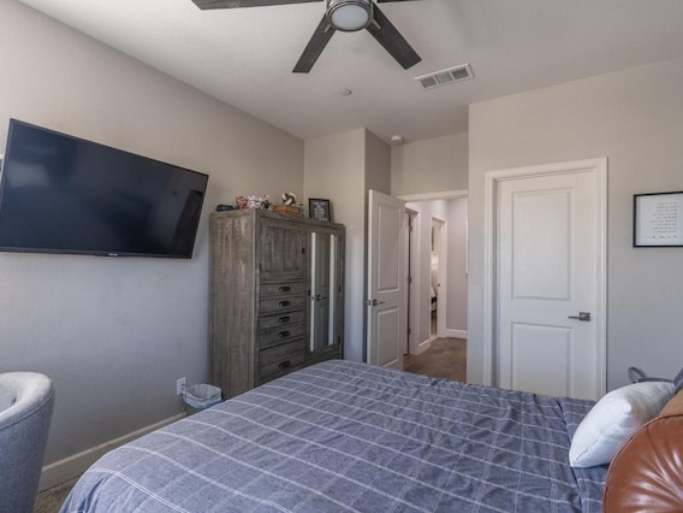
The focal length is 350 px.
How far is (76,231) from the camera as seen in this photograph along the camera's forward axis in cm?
205

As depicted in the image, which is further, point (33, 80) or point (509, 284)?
point (509, 284)

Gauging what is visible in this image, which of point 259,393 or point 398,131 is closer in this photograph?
point 259,393

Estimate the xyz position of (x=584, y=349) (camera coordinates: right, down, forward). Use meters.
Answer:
(1.85, 0.71, 2.67)

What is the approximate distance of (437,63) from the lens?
2.48 m

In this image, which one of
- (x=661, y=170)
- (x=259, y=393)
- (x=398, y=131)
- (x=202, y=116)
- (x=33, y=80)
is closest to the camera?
(x=259, y=393)

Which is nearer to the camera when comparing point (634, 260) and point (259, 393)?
point (259, 393)

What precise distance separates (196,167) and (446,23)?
2087mm

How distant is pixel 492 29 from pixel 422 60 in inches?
18.8

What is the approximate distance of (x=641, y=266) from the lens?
97.0 inches

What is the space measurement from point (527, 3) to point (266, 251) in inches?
88.6

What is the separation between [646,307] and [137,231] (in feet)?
11.5

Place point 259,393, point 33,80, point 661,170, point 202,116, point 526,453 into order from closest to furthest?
point 526,453 < point 259,393 < point 33,80 < point 661,170 < point 202,116

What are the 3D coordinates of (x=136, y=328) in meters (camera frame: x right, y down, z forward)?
(-1.44, 0.50, 2.50)

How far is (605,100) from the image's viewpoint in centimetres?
260

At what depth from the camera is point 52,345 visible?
2.08m

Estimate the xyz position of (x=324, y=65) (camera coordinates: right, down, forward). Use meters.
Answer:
(-0.12, -1.36, 2.52)

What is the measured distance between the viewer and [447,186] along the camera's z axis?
3.86m

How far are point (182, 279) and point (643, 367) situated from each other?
3.44 metres

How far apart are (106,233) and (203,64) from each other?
1.35 meters

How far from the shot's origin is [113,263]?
237 cm

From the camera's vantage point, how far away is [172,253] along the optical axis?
8.64ft

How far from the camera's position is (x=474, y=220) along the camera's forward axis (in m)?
3.10
